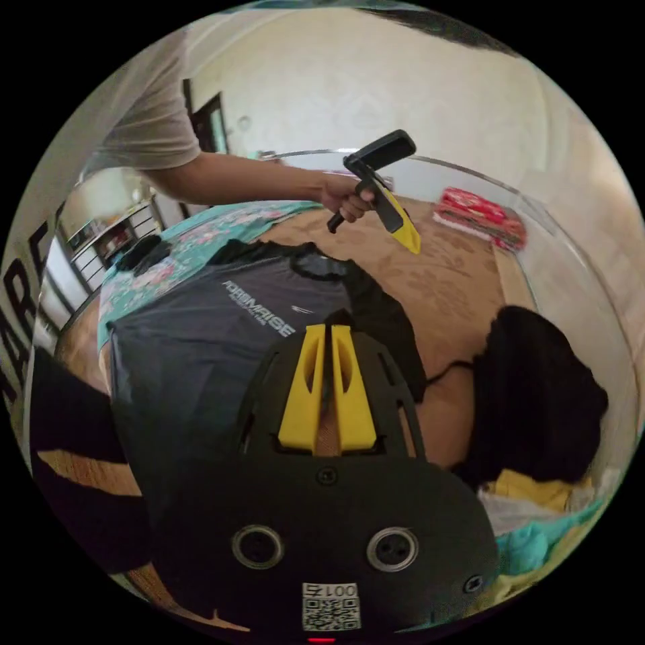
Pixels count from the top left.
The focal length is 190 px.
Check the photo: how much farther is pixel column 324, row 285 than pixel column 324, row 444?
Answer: ~24.2 centimetres.
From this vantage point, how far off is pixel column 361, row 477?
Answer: ~4.4 centimetres.
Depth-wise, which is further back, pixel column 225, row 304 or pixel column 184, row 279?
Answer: Pixel column 184, row 279.
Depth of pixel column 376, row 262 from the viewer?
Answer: ~57.7 centimetres.
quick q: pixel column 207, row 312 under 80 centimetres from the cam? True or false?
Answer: True.
